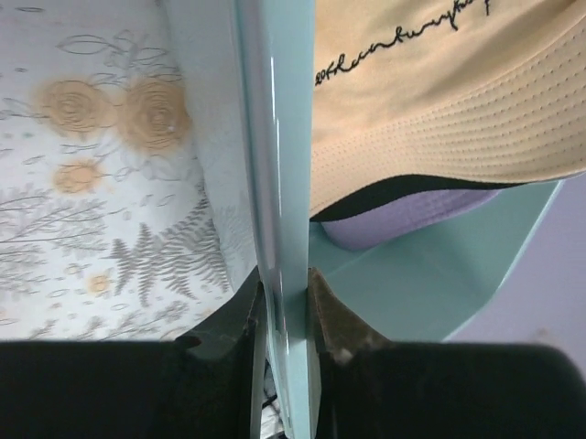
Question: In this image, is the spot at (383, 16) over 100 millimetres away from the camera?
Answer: Yes.

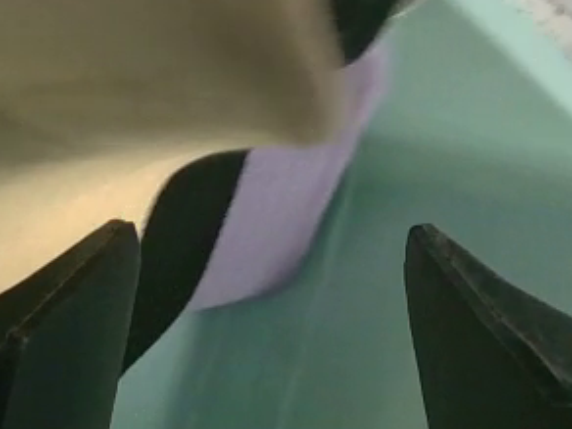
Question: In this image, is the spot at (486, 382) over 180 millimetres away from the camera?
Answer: No.

